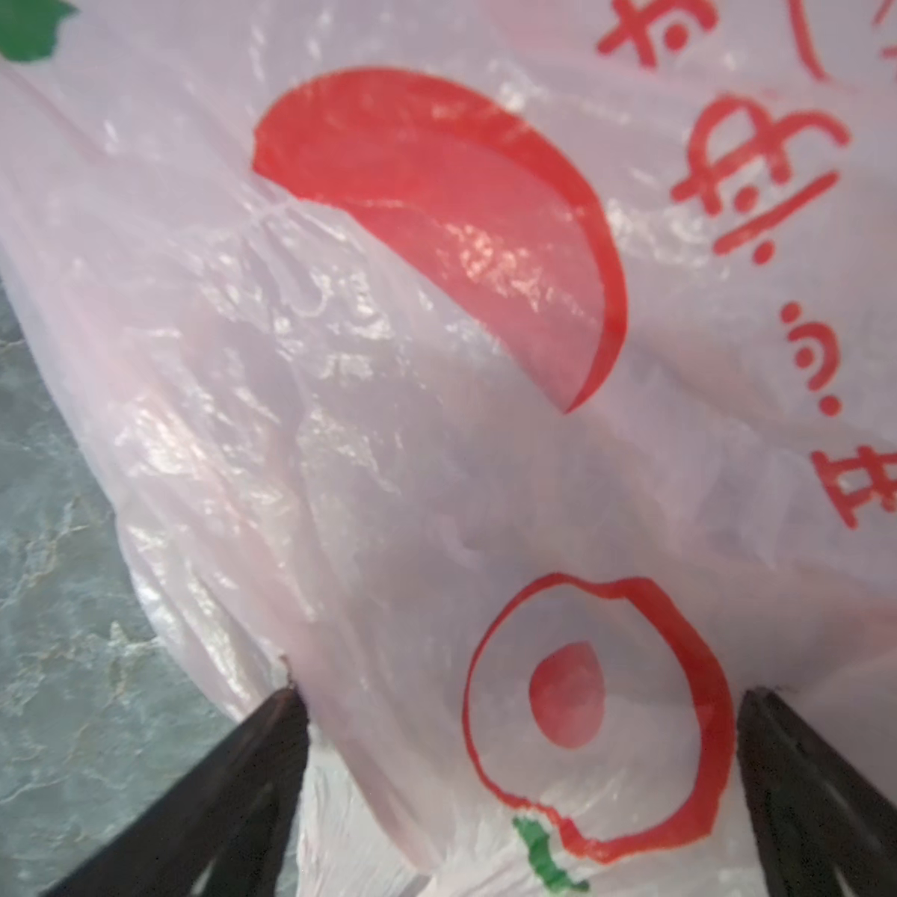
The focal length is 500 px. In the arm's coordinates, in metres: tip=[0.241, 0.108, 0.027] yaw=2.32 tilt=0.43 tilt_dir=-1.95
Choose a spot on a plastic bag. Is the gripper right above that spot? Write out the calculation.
Plastic bag: pixel (591, 350)
Where the gripper would land: (532, 685)
Offset right in the image ≈ 0.011 m
Offset up in the image ≈ 0.066 m
Image right, in the arm's axes = (cos(yaw), sin(yaw)) = (cos(2.32), sin(2.32)) = (-0.681, 0.732)
Image up, in the arm's axes = (-sin(yaw), cos(yaw)) = (-0.732, -0.681)
Move = offset right × image right + offset up × image up = 0.011 × (-0.681, 0.732) + 0.066 × (-0.732, -0.681) = (-0.056, -0.037) m
Target = tip + move = (0.241, 0.108) + (-0.056, -0.037) = (0.185, 0.071) m
Length of the move = √((-0.056)² + (-0.037)²) = 0.067 m
Lined up (within 0.02 m)? 0.067 ≥ 0.02, so no
